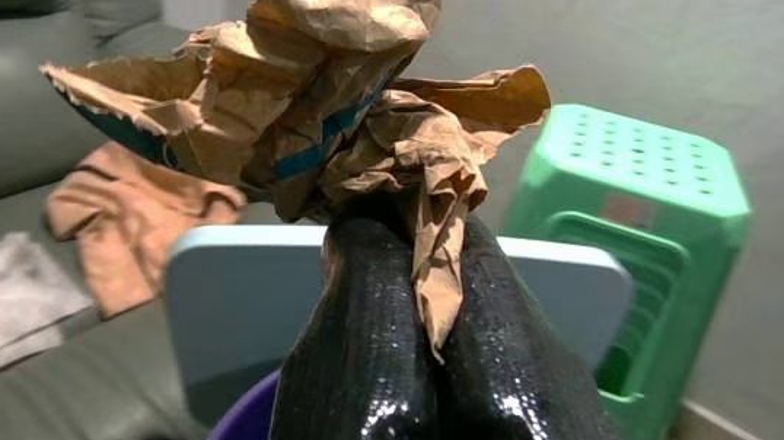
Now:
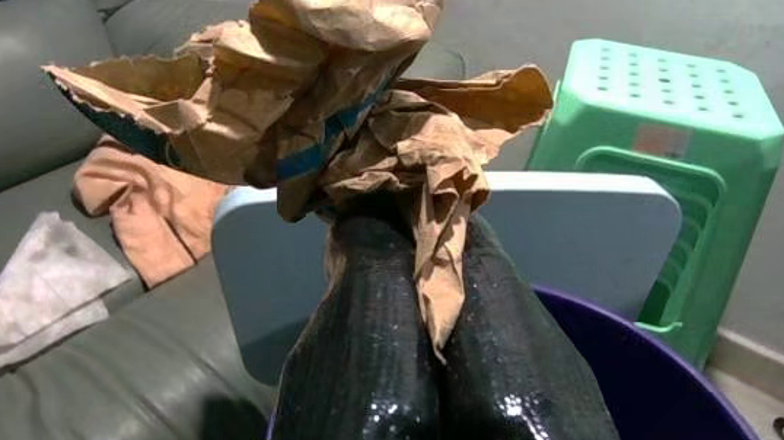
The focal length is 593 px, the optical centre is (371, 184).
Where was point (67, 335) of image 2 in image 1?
[16, 360]
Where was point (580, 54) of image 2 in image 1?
[558, 119]
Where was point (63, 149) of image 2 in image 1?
[39, 171]
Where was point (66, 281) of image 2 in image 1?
[23, 304]
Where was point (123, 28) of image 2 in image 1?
[115, 56]
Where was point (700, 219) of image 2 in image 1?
[663, 290]
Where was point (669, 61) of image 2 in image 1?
[645, 132]
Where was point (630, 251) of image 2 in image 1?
[581, 321]
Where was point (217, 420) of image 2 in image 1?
out of view
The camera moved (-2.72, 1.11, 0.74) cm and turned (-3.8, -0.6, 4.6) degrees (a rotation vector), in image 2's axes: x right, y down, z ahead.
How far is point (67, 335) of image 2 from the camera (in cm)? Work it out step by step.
Same point in image 1: (16, 360)
Lens distortion: small
Corrected for the turn = (16, 360) rotated by (3.8, 0.6, -4.6) degrees = (44, 344)
Parallax in x = 44 − 67 = -23 px
Pixels from centre = 44 − 371 = -327 px
Depth = (focal length × move right − pixels from centre × move ahead) / parallax = (593 × (-2.72) − (-327) × 0.74) / (-23) = (-1612.96 − (-241.98)) / (-23) = -1370.98 / (-23) = 59.6 cm
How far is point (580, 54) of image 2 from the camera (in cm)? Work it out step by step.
Same point in image 1: (558, 119)
Lens distortion: small
Corrected for the turn = (558, 119) rotated by (3.8, 0.6, -4.6) degrees = (559, 63)
Parallax in x = 559 − 580 = -21 px
Pixels from centre = 559 − 371 = 188 px
Depth = (focal length × move right − pixels from centre × move ahead) / parallax = (593 × (-2.72) − 188 × 0.74) / (-21) = (-1612.96 − 139.12) / (-21) = -1752.08 / (-21) = 83.4 cm
